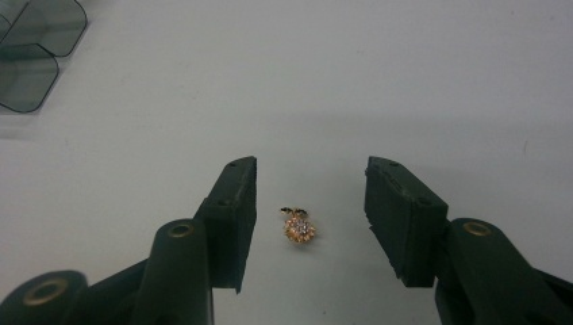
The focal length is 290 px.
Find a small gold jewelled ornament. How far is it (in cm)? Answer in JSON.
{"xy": [299, 228], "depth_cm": 13.6}
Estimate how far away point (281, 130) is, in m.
0.17
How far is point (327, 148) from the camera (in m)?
0.16
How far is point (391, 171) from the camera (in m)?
0.09
